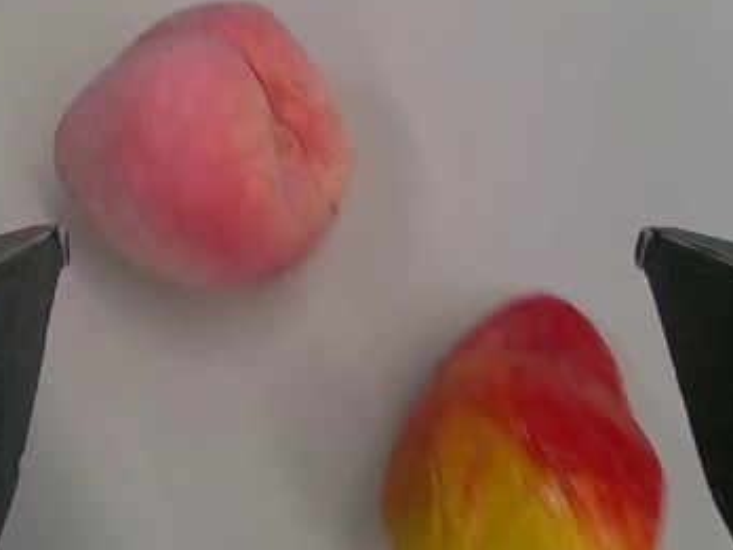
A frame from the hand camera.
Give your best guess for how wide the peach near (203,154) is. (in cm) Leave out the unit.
6.0

